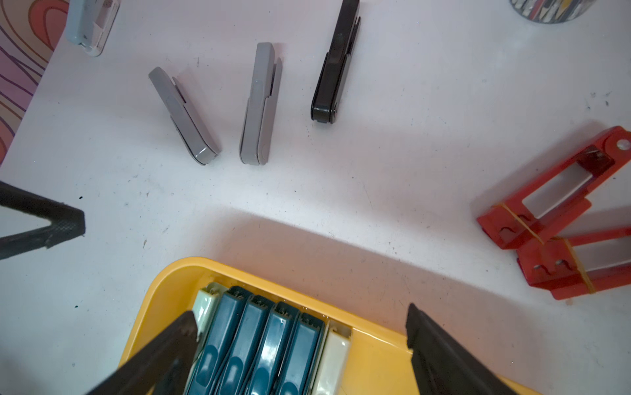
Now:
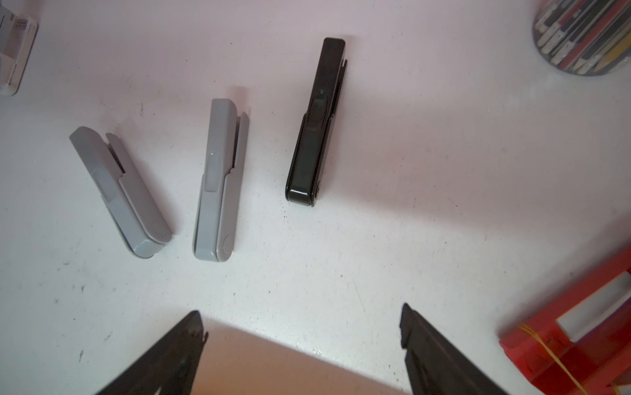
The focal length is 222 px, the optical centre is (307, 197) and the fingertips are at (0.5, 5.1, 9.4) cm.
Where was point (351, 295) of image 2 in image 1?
[360, 191]
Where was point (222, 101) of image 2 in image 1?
[265, 44]
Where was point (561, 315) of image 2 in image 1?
[526, 197]
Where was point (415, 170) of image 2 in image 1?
[412, 98]
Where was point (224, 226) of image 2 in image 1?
[263, 137]
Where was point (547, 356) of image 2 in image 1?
[514, 225]
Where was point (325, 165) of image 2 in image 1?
[342, 92]
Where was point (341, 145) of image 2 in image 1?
[354, 82]
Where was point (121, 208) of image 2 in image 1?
[185, 123]
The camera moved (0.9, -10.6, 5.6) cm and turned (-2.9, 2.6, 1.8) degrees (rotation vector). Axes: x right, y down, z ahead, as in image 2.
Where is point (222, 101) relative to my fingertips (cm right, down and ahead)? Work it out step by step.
Match in image 1: (265, 44)
Lens distortion: small, but non-square pixels can throw off triangulation
Depth by eye ~ 21.1 cm
Right of the camera ~ -8.1 cm
Down from the camera ~ -8.5 cm
From the fingertips = (right, down, depth) - fingertips = (-8.1, -8.5, 21.1) - (0.5, 5.1, 9.4) = (-8.6, -13.6, 11.7) cm
Would the fingertips close on that exact spot? no
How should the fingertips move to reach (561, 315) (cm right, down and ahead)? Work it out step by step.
Match in image 1: (526, 197)
Lens distortion: small
With the camera's turn undone = (526, 197) rotated by (2.9, -2.6, -1.8) degrees = (507, 180)
Parallax in y = 180 - 315 = -135 px
Pixels from centre = 180 - 197 = -17 px
Depth = (focal length * move down - pixels from centre * move ahead) / parallax = (222 * (-10.6) - (-17) * 5.6) / (-135) = (-2353.2 - (-95.2)) / (-135) = -2258 / (-135) = 16.7 cm
Right of the camera ~ 19.3 cm
Down from the camera ~ 8.3 cm
From the fingertips = (right, down, depth) - fingertips = (19.3, 8.3, 16.7) - (0.5, 5.1, 9.4) = (18.8, 3.2, 7.3) cm
Would the fingertips close on that exact spot? no
